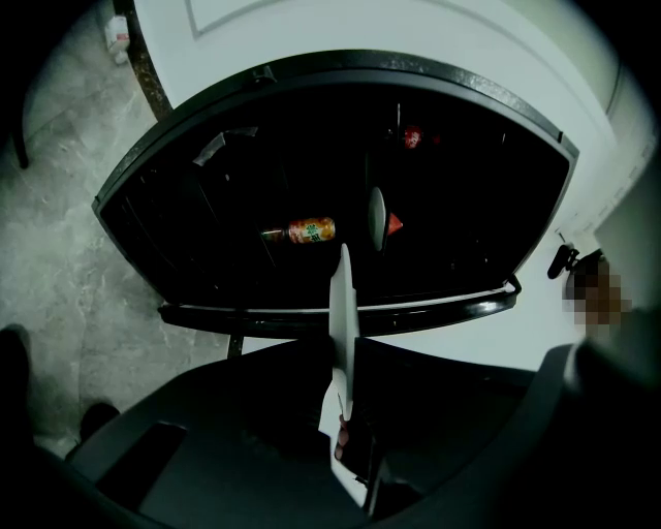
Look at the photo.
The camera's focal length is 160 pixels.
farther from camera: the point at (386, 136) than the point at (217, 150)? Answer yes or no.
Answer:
Yes.
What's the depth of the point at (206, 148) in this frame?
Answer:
5.7 inches.
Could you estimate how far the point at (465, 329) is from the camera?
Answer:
21.4 inches.
